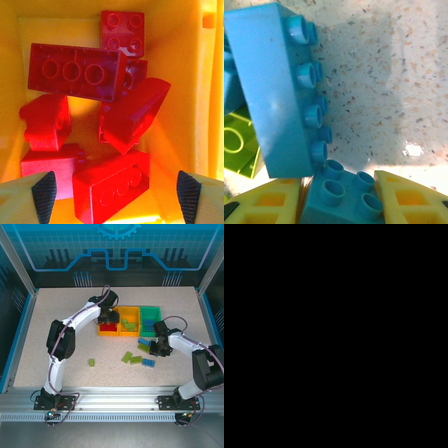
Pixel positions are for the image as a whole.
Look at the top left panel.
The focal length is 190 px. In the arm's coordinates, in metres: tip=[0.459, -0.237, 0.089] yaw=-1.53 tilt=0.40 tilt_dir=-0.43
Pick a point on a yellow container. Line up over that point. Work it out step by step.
Yellow container: at (178, 71)
Going straight down, the gripper lands at: (102, 145)
Gap right in the image ≈ 0.038 m
Gap up in the image ≈ 0.056 m
Image right, in the arm's axes = (cos(yaw), sin(yaw)) = (cos(-1.53), sin(-1.53)) = (0.041, -0.999)
Image up, in the arm's axes = (-sin(yaw), cos(yaw)) = (0.999, 0.041)
Move = gap right × image right + gap up × image up = 0.038 × (0.041, -0.999) + 0.056 × (0.999, 0.041) = (0.058, -0.036) m
New position = tip + move = (0.459, -0.237) + (0.058, -0.036) = (0.517, -0.273) m
Length of the move = √(0.058² + (-0.036)²) = 0.068 m
Lined up before the move (within 0.02 m)? 0.068 ≥ 0.02, so no
